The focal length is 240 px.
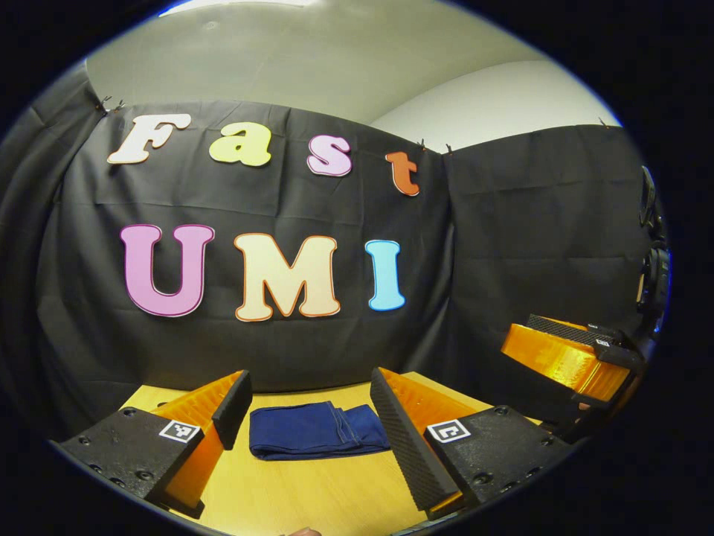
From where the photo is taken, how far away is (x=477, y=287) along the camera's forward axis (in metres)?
1.09

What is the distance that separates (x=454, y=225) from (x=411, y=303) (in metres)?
0.59

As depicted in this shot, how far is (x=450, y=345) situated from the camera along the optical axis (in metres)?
1.14

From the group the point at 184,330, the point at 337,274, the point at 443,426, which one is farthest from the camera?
the point at 337,274

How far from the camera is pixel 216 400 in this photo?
8.3 centimetres

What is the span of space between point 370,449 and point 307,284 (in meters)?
0.60

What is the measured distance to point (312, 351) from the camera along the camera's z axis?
0.78 meters

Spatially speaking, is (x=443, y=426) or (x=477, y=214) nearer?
(x=443, y=426)

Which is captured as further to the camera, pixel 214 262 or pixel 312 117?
pixel 312 117

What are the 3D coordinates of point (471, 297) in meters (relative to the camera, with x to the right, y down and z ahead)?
(0.586, 0.163, 1.108)

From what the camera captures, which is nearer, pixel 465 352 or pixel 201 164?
pixel 201 164

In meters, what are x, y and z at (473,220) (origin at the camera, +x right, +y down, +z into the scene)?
(0.648, -0.288, 1.179)

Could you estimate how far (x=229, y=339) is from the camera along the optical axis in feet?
2.12

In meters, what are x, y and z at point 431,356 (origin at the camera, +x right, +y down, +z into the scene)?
(0.403, 0.507, 1.118)

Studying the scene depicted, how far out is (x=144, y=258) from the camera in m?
0.51

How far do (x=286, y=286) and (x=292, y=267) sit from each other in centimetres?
7.3

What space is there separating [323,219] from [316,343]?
514 millimetres

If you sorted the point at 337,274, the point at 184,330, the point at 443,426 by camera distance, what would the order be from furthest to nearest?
the point at 337,274, the point at 184,330, the point at 443,426

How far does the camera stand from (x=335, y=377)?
80.5 cm

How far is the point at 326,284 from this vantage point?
0.82 metres

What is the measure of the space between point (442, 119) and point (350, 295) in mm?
2056

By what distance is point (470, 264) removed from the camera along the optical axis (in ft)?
3.77

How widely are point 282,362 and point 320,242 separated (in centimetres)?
49.0
